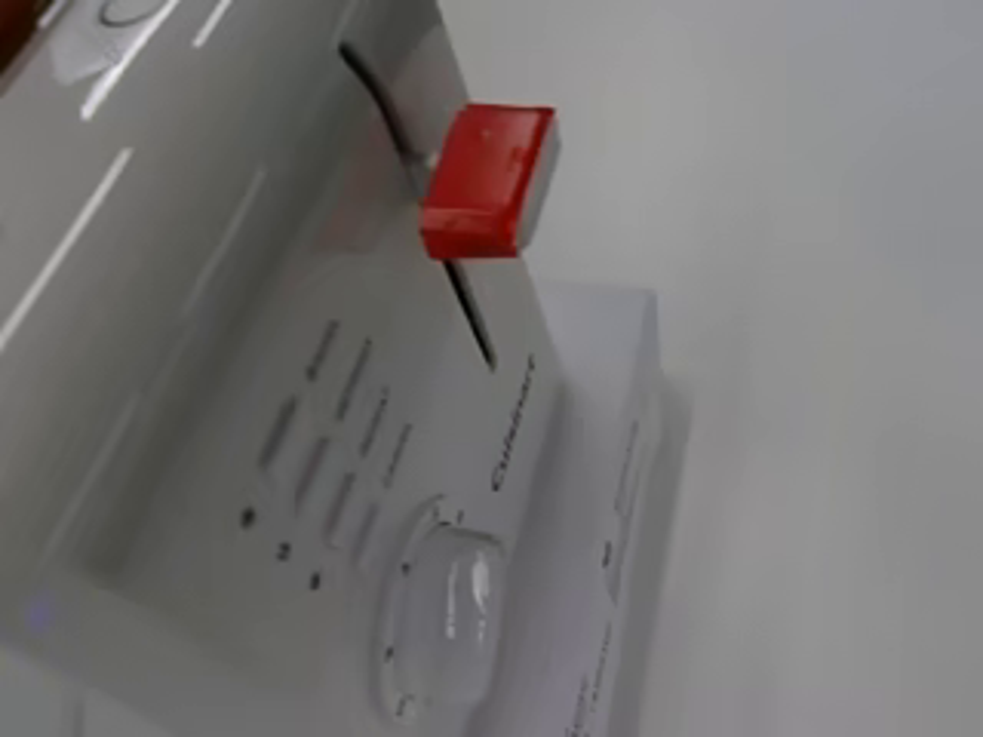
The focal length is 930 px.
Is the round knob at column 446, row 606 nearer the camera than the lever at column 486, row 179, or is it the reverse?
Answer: lever
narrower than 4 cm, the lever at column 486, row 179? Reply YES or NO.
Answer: YES
